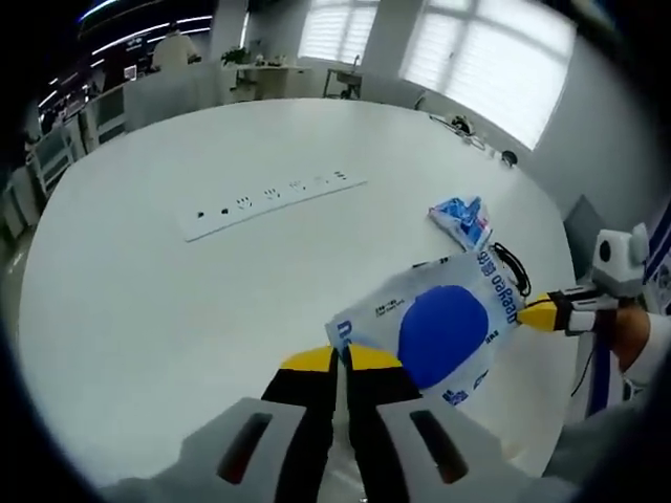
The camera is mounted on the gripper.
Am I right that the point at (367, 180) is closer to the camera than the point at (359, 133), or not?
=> Yes.
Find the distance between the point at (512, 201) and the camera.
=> 564 mm.
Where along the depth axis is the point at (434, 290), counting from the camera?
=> 176 mm.
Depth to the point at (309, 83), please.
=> 2517 mm.
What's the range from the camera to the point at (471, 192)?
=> 481 mm.
